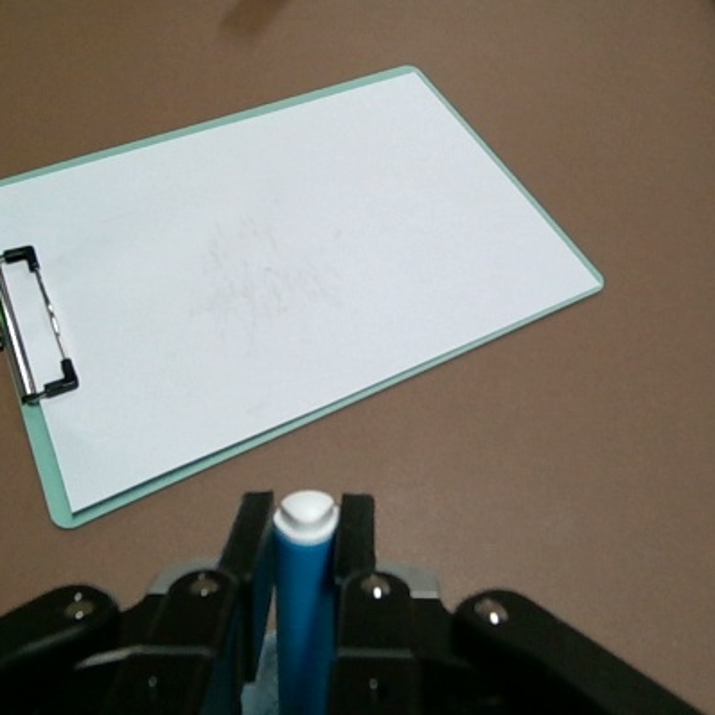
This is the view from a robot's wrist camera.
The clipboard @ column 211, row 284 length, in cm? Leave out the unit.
30.7

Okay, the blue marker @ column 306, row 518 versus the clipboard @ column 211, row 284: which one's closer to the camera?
blue marker

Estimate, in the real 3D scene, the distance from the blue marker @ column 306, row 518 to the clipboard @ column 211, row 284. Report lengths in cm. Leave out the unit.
25.5

